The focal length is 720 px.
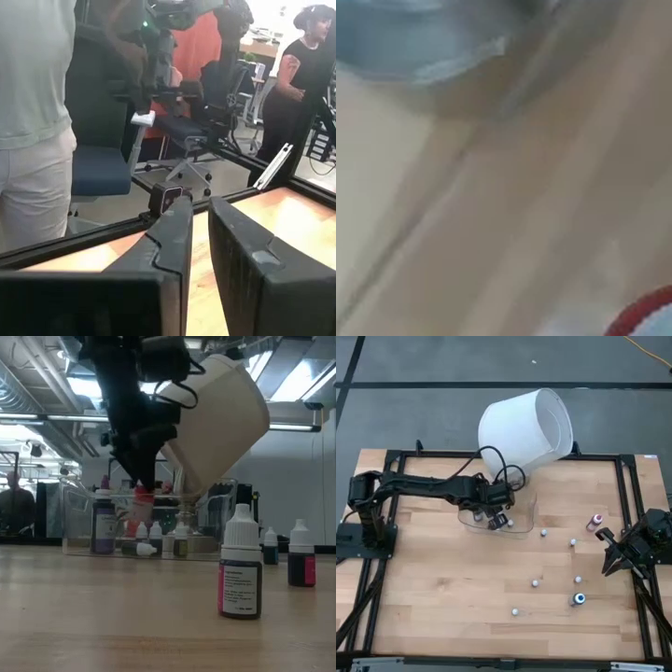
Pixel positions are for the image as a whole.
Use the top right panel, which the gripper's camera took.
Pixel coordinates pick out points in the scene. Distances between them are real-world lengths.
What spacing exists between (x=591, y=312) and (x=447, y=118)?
86mm

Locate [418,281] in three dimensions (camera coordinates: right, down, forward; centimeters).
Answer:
(-2.8, 4.0, 25.3)

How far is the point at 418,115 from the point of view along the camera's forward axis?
264 mm

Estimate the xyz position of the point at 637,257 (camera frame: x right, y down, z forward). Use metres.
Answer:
(0.041, 0.027, 0.216)

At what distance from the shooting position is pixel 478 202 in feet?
0.809

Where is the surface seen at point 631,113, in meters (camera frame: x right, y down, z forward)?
(0.041, -0.017, 0.228)

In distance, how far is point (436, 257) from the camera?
0.251 m

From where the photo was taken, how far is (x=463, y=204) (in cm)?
24.9

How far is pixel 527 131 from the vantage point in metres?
0.242

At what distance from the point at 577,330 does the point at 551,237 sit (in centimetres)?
3.1

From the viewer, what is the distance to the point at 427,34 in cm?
23.7

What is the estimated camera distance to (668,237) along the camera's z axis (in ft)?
0.700

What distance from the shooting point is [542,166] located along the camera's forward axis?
0.778ft

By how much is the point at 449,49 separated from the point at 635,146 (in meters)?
0.065

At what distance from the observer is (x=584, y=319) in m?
0.219
